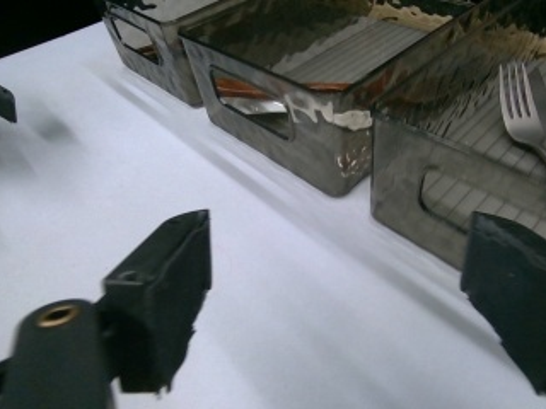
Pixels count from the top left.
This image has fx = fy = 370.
Q: Which is the closer of the two, the spot at pixel x=478, y=108 or the spot at pixel x=289, y=220?
A: the spot at pixel x=289, y=220
Q: How far back from the lens is the spot at pixel x=533, y=181?
A: 0.125 m
Q: Can you tell if the spot at pixel x=309, y=215 is more than 0.1 m away from the camera? Return a boolean.
A: true
